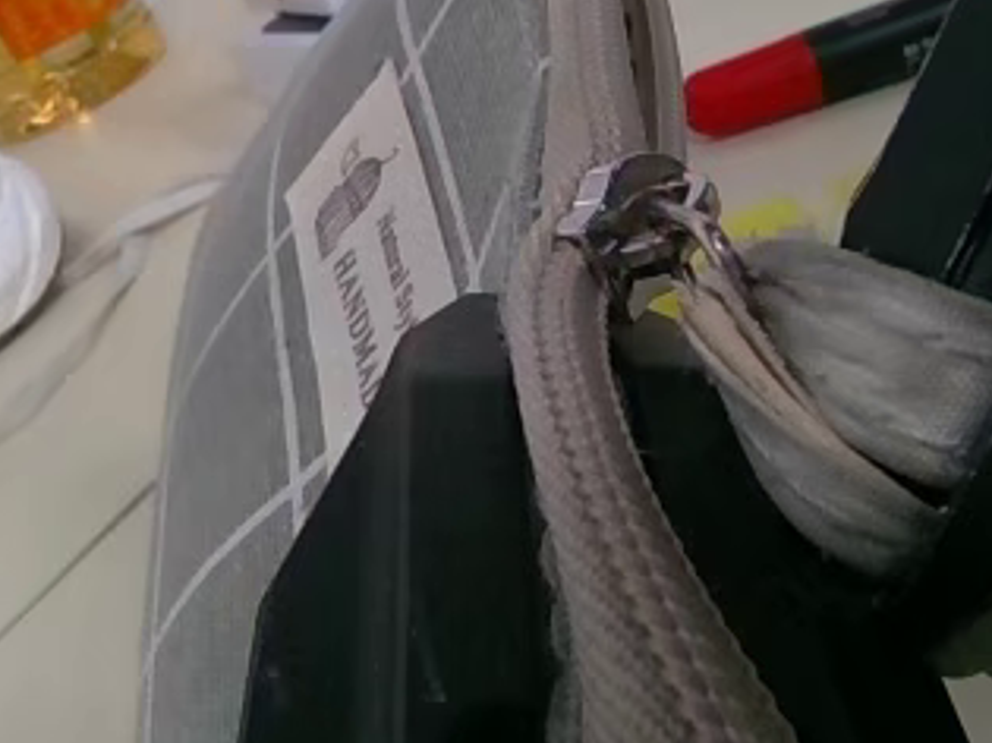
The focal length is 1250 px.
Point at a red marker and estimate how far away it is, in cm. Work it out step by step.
Location: (864, 51)
Edge pixels: (817, 25), (842, 100)
Size in the image = √((842 − 817)² + (100 − 25)²) = 79 px
Actual size ≈ 1.8 cm
Distance from the camera = focal length × actual size ÷ size in the image = 1250 × 1.8 ÷ 79 = 28.5 cm
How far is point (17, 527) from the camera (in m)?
0.28
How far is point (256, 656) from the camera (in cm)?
6.6
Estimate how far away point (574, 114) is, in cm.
9.8
